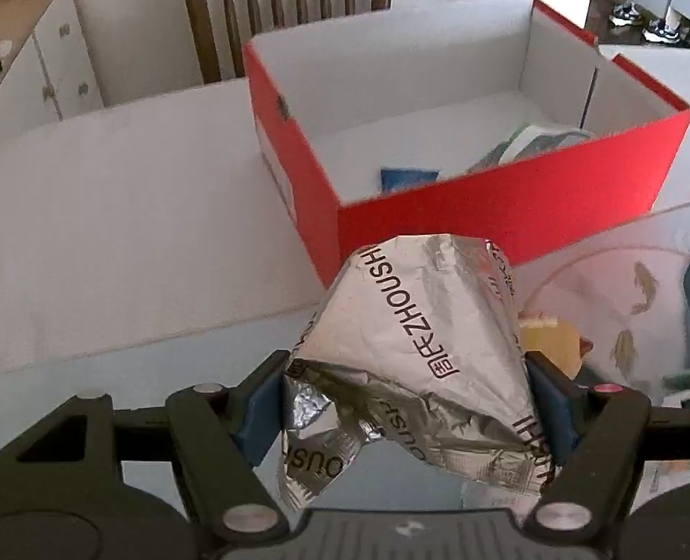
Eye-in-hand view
Input: Which is further into the scene, the yellow plush toy @ x=556, y=340 or the crinkled silver foil snack bag @ x=421, y=351? Answer in a sentence.
Output: My answer is the yellow plush toy.
Input: depth from camera for pixel x=667, y=335
Use centimeters. Tell me briefly.
Output: 32.2 cm from the camera.
Input: Measure the straight-line distance from the yellow plush toy @ x=556, y=340 to the crinkled silver foil snack bag @ x=421, y=351. Use centimeters. Tell me briefly.
Output: 18.8 cm
Input: I'd like the distance from the camera to the open red box @ x=506, y=208. Use centimeters. Tell me briefly.
Output: 30.6 cm, roughly.
Input: What's the camera depth reading for pixel x=620, y=217 (centimeters)? Tell me briefly.
Output: Roughly 38.2 cm from the viewpoint.
